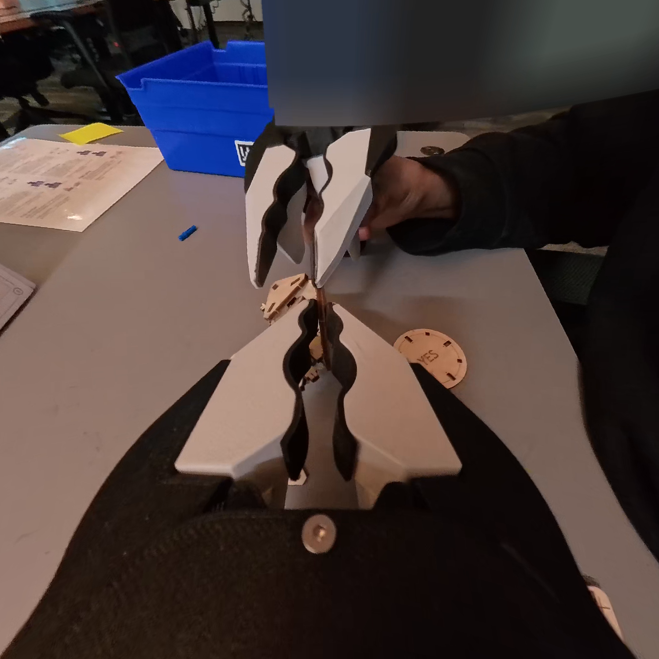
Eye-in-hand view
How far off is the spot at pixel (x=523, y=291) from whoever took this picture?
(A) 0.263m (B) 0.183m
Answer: (A)
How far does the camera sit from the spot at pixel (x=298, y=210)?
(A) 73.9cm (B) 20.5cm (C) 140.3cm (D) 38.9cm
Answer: (B)
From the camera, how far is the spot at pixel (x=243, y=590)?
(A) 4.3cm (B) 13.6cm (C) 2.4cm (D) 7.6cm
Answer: (A)
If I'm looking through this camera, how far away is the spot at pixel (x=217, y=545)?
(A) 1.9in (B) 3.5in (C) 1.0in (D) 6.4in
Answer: (A)
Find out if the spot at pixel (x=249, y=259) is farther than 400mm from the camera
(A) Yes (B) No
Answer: (B)
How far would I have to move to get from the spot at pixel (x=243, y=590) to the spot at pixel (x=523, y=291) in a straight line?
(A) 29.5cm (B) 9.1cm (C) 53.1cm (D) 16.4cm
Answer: (A)
